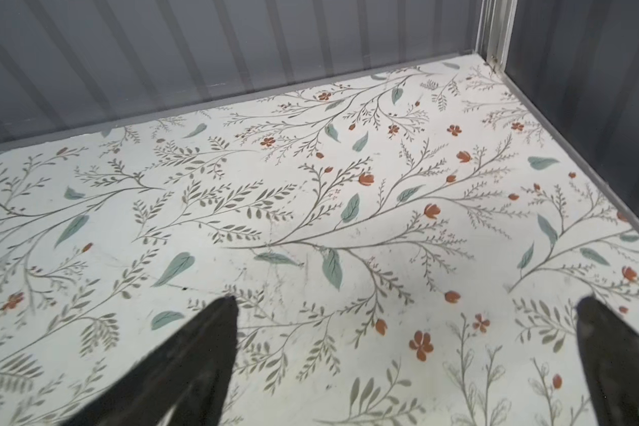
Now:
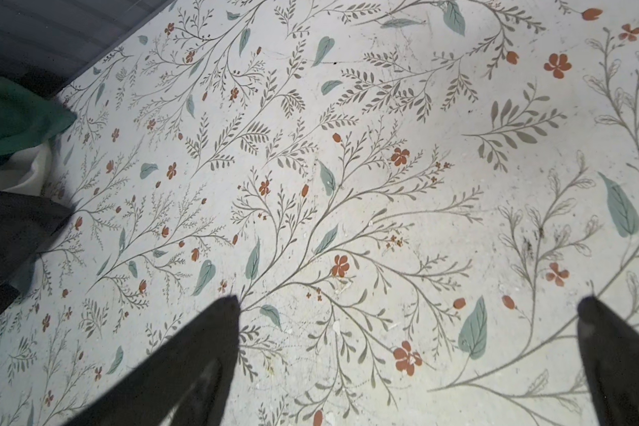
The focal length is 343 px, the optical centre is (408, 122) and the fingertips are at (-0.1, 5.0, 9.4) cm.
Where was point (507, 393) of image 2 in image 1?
out of view
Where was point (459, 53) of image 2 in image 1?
[330, 309]
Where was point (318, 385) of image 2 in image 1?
out of view
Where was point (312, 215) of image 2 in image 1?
out of view
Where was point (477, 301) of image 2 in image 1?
out of view
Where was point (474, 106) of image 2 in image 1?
[334, 380]
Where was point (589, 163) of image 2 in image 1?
out of view
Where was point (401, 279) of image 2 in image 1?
out of view
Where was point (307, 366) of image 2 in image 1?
out of view
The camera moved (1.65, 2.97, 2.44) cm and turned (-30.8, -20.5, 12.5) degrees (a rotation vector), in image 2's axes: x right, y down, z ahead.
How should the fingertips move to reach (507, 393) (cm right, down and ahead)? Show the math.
Match in image 1: out of view, so can't triangulate
Depth ≈ 19.5 cm
Right of the camera ≈ 5.7 cm
Down from the camera ≈ 14.5 cm
From the fingertips = (right, down, depth) − fingertips = (5.7, 14.5, 19.5) − (-0.1, 5.0, 9.4) = (5.8, 9.5, 10.1) cm
Between the fingers? no
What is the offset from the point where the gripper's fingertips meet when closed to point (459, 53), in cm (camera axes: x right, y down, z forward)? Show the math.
Match in image 1: (330, 309)
Lens distortion: small, but non-square pixels can throw off triangulation
Depth ≈ 26.7 cm
Right of the camera ≈ 4.0 cm
Down from the camera ≈ -5.0 cm
From the fingertips = (right, down, depth) − fingertips = (4.0, -5.0, 26.7) − (-0.1, 5.0, 9.4) = (4.1, -10.0, 17.3) cm
Between the fingers? no
